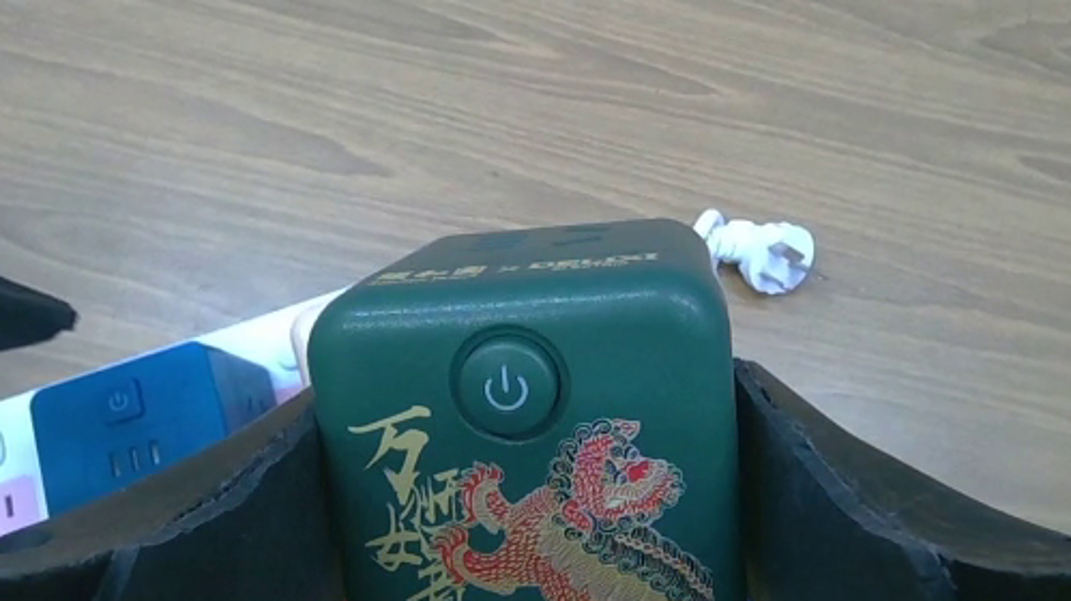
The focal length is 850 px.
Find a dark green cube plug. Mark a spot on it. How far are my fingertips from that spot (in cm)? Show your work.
Where the fingertips would meet: pixel (549, 384), depth: about 14.9 cm
Dark green cube plug: pixel (524, 387), depth: about 10.7 cm
Ahead = object depth - fingertip depth = 10.7 - 14.9 = -4.2 cm
Right of the fingertips: about -0.2 cm
Down from the fingertips: about -0.5 cm
Total distance = sqrt(ahead^2 + right^2 + down^2) = sqrt((-4.2)^2 + (-0.2)^2 + (-0.5)^2) = 4.2 cm
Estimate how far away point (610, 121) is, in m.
0.398
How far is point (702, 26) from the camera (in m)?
0.412
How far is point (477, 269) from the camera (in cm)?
11.7
